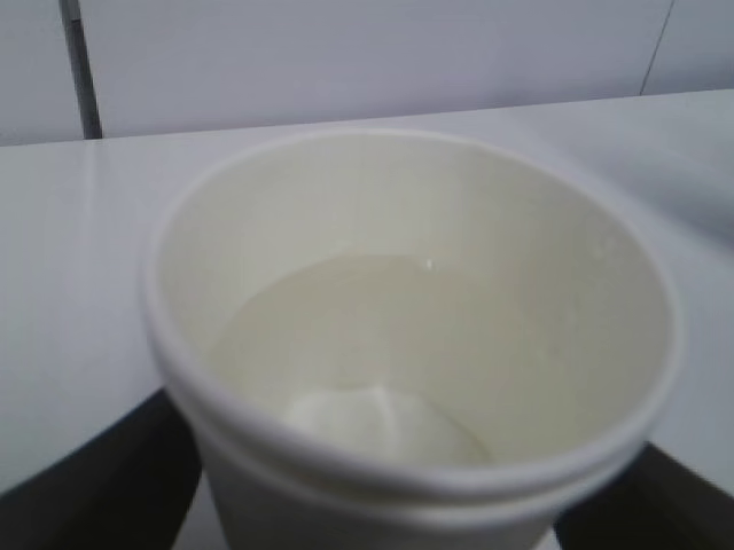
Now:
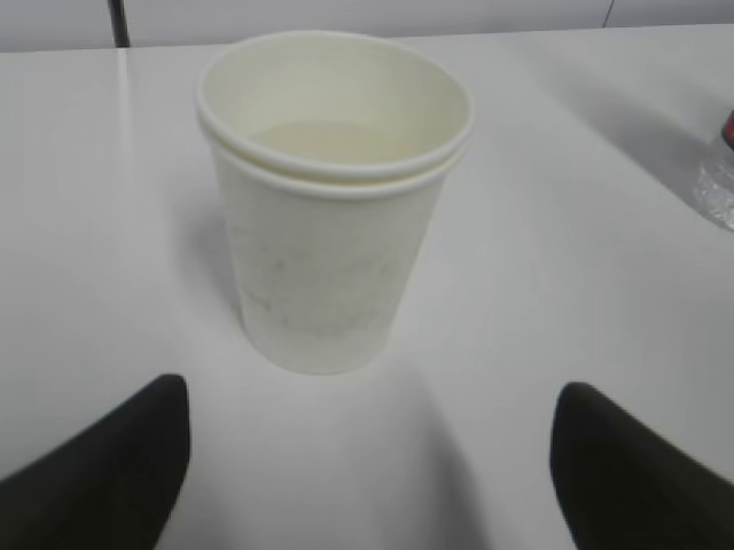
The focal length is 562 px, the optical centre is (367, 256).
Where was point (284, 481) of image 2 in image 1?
out of view
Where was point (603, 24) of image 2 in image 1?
[641, 90]
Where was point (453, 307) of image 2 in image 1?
hidden
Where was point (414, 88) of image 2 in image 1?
[515, 210]
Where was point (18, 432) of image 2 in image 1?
out of view
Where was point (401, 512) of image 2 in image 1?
out of view
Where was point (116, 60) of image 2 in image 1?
[83, 154]
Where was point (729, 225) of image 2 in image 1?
out of view
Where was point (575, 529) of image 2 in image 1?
on the gripper
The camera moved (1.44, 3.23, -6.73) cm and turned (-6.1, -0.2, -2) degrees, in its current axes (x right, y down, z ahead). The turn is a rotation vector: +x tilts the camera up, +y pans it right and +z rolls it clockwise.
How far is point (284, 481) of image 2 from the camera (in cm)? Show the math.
Same point in image 1: out of view, so can't triangulate
Estimated depth ≈ 14.9 cm
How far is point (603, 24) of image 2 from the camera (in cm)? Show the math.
Same point in image 1: (641, 90)
Lens distortion: small
Without the rotation = (641, 90) rotated by (6.1, 0.2, 2) degrees = (661, 33)
Shift in x = 661 − 603 = 58 px
Pixels from centre = 661 − 367 = 294 px
Depth = (focal length × move right − pixels from centre × move ahead) / shift = (562 × 1.44 − 294 × (-6.73)) / 58 = (809.28 − (-1978.62)) / 58 = 2787.9 / 58 = 48.1 cm
